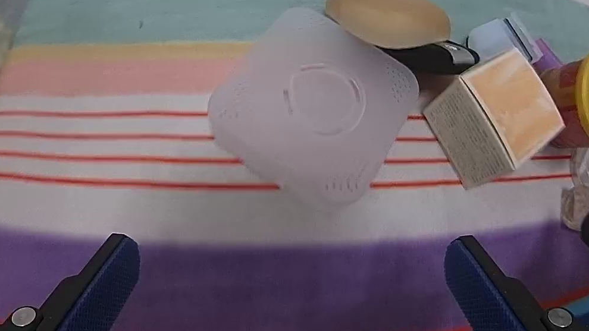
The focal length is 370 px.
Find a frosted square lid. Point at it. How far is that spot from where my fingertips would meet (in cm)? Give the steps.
Where the fingertips would meet: at (289, 230), depth ≈ 13.1 cm
Frosted square lid: at (315, 106), depth ≈ 18.3 cm
Ahead = object depth - fingertip depth = 18.3 - 13.1 = 5.2 cm
Right of the fingertips ≈ 1.3 cm
Down from the fingertips ≈ -4.9 cm
Distance = √(ahead² + right² + down²) = √(5.2² + 1.3² + (-4.9)²) = 7.3 cm
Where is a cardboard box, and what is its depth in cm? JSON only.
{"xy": [496, 114], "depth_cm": 14.7}
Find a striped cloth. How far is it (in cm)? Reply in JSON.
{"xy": [271, 324], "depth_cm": 15.1}
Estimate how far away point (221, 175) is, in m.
0.17
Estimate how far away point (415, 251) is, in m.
0.17
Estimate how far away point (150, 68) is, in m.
0.19
